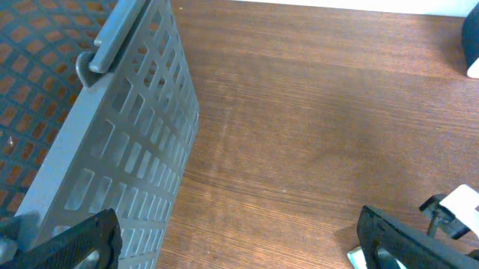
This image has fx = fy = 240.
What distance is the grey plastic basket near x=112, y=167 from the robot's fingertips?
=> approx 136mm
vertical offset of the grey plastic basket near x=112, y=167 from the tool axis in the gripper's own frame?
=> down: 33mm
